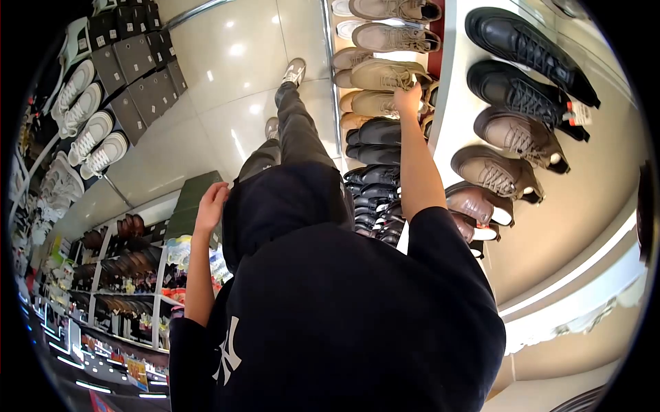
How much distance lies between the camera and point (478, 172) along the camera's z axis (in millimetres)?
403

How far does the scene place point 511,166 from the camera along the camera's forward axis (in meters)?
0.386

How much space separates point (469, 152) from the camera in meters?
0.400

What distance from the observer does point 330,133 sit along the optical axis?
1.313 m

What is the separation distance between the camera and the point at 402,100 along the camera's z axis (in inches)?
17.52

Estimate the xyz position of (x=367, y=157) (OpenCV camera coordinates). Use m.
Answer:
(0.142, -0.223, 0.818)

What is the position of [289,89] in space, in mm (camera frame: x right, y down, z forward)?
(-200, -585, 858)

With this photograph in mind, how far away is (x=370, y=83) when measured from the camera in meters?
0.570

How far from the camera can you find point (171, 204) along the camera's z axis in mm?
1163

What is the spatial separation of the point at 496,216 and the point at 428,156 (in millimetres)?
319

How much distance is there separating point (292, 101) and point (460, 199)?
0.791 meters

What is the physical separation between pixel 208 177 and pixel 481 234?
61.39 inches

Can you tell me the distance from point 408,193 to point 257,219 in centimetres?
30.2

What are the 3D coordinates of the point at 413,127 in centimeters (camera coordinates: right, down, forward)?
(18.5, -19.4, 42.4)

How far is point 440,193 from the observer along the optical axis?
1.104 ft

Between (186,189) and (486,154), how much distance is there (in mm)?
1649

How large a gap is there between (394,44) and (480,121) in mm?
345

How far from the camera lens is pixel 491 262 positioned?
0.737 m
